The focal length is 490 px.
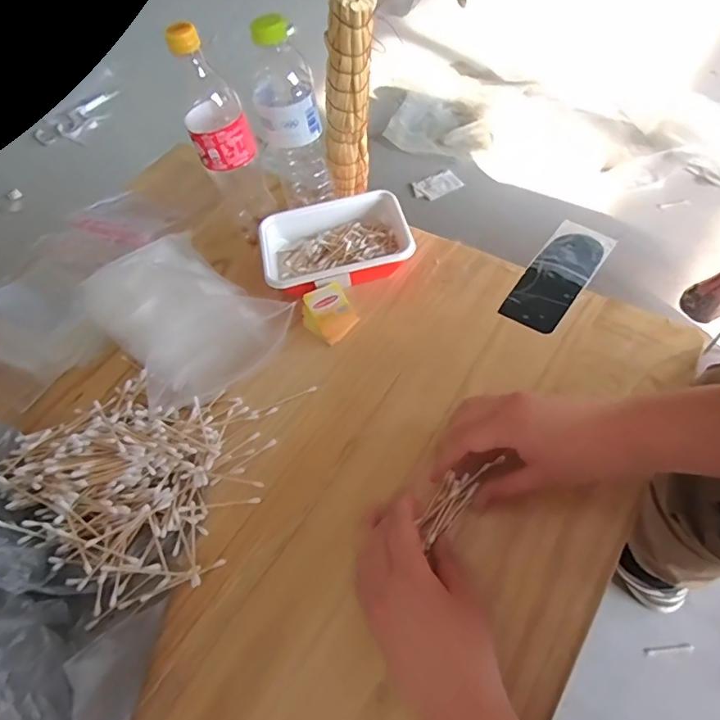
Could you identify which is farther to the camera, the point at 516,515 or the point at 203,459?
the point at 203,459

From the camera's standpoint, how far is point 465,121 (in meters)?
1.460

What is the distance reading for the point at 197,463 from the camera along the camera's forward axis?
1.496ft

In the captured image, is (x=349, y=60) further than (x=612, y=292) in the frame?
No

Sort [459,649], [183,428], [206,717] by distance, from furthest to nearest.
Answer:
[183,428] → [206,717] → [459,649]

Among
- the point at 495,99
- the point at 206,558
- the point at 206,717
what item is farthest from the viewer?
the point at 495,99

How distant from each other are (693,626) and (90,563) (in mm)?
895

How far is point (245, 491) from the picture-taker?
17.89 inches

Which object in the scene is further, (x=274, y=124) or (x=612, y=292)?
(x=612, y=292)

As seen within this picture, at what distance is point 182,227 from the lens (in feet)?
2.074

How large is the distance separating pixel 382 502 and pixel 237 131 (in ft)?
1.292

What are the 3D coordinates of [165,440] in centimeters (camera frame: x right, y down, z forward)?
(-18.3, 7.5, 46.3)

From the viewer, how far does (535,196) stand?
134.8 cm

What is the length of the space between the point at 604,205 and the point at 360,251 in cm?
101.5

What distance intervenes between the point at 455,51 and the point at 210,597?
1857mm

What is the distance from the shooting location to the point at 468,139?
1424 mm

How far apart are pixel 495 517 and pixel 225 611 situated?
236 mm

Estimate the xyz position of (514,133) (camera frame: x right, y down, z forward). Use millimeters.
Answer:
(447, -651, 1416)

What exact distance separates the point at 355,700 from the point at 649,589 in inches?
24.02

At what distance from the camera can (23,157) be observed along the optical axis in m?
1.618

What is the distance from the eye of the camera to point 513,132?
4.661 feet

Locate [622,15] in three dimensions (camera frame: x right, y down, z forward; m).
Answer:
(0.943, -1.236, 1.760)

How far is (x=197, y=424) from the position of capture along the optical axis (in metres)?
0.477
